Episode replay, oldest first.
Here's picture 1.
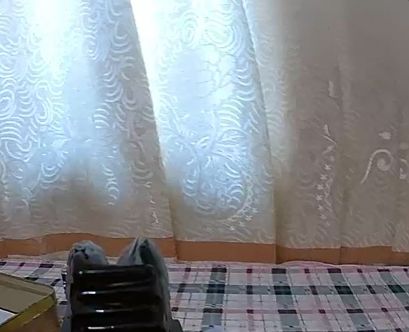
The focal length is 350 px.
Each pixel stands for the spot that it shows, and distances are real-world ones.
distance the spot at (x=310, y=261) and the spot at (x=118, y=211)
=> About 29.0 cm
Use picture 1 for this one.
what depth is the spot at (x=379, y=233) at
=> About 47.0 cm
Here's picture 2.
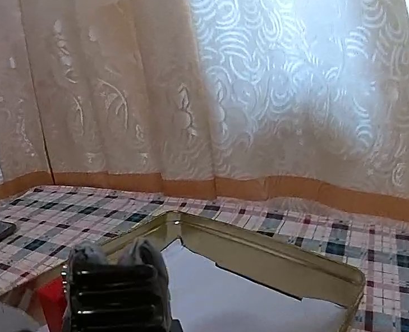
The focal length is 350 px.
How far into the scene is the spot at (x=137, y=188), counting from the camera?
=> About 52.8 cm
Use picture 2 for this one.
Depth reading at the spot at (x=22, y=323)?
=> About 14.5 cm
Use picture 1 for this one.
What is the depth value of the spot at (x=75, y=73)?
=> About 46.4 cm
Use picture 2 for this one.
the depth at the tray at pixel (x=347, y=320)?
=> About 17.8 cm
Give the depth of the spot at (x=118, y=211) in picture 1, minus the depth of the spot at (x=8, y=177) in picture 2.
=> -11.4 cm
